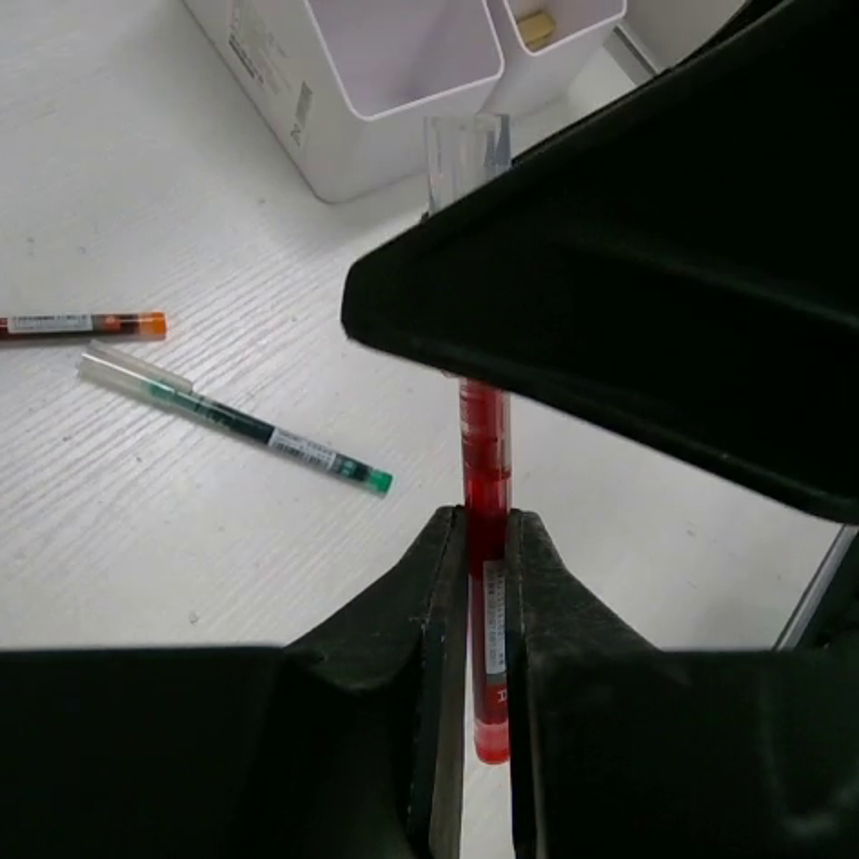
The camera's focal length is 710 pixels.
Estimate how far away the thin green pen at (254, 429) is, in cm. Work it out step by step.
Actual size: about 14.0 cm
Edges: (84, 356), (389, 487)
Size in pixels = sqrt((389 - 84)^2 + (487 - 356)^2) = 332 px
Distance from the camera = focal length * actual size / size in pixels = 710 * 14.0 / 332 = 29.9 cm
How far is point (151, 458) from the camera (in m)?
0.301
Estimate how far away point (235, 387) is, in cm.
32.4
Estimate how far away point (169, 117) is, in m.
0.344
